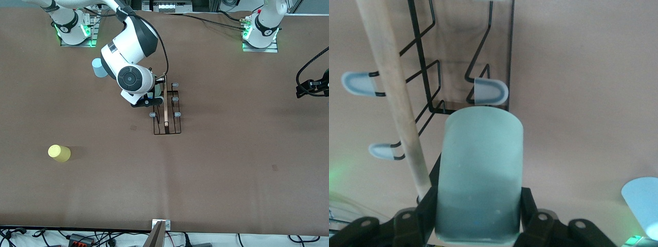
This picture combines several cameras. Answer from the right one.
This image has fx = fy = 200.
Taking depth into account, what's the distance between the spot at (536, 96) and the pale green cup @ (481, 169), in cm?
20cm
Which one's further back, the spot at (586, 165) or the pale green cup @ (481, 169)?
the spot at (586, 165)
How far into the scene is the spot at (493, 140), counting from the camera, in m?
0.13m
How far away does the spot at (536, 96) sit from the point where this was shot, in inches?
12in
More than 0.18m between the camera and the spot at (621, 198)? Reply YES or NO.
YES
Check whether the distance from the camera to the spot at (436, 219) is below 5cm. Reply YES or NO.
NO
